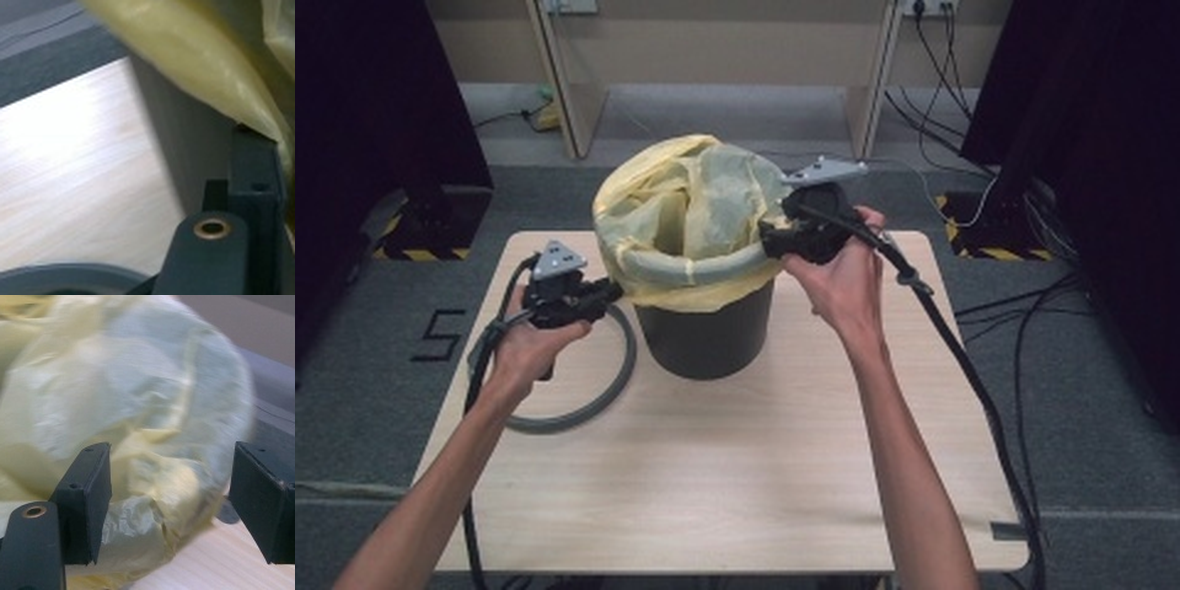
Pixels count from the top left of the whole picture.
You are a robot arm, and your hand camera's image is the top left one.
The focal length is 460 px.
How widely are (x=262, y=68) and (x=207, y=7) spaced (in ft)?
0.06

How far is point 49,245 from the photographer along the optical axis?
0.33 meters

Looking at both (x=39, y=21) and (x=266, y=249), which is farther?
(x=39, y=21)

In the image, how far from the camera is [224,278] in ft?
0.20

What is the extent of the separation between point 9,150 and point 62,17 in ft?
4.66

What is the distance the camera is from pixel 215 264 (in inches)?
2.48

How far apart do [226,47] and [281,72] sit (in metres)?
0.01

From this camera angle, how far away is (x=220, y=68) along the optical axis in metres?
0.09

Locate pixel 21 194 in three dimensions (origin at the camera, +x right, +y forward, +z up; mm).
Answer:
(-87, 360, -34)

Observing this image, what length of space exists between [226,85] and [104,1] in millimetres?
30

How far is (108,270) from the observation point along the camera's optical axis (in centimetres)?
29.6

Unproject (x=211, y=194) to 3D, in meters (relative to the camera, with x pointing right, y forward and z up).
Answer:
(0.013, 0.089, -0.009)

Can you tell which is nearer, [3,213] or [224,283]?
[224,283]

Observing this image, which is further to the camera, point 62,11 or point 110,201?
point 62,11

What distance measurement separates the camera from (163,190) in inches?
13.27

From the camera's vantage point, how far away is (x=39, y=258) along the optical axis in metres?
0.32

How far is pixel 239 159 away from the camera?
8.8 cm

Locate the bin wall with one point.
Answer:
[176, 135]
